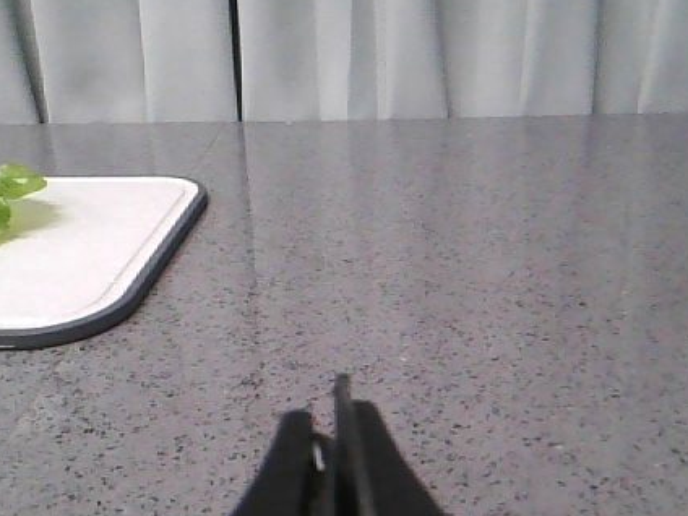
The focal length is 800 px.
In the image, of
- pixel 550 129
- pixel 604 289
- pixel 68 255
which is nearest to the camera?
pixel 604 289

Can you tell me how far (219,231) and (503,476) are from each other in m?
0.269

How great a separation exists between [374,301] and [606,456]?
144 millimetres

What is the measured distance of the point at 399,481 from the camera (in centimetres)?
9.1

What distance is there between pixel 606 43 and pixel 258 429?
0.586 m

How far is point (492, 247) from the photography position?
1.498 feet

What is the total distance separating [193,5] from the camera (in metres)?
0.722

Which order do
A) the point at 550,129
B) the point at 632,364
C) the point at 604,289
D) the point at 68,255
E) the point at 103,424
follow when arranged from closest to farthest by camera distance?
the point at 103,424, the point at 632,364, the point at 604,289, the point at 68,255, the point at 550,129

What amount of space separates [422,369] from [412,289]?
0.252 feet

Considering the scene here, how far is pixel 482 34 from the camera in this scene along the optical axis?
2.429 feet

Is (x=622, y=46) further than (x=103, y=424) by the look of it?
Yes

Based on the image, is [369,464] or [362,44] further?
[362,44]

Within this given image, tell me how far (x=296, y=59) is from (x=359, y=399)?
500mm

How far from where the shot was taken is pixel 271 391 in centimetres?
31.8

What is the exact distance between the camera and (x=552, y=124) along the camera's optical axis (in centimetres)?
73.7

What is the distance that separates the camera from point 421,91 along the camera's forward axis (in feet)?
2.468

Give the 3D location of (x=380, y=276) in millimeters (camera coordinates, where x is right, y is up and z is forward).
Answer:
(19, -10, 422)

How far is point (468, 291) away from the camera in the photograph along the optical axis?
404 mm

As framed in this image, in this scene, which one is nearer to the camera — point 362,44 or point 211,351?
point 211,351

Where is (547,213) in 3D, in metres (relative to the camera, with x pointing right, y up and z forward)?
(0.129, 0.028, 0.511)

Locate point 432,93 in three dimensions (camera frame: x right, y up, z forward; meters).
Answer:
(0.083, 0.155, 0.754)

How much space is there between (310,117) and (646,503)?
57.1 centimetres

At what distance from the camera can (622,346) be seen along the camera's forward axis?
35.0cm
